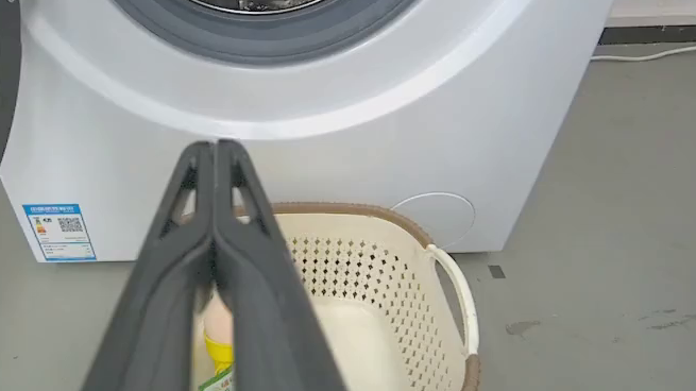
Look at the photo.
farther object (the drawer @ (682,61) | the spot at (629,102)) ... Drawer not visible.
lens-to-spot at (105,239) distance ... 609 millimeters.
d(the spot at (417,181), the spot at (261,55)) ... 233 millimeters.
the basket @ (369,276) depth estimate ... 650 millimeters.
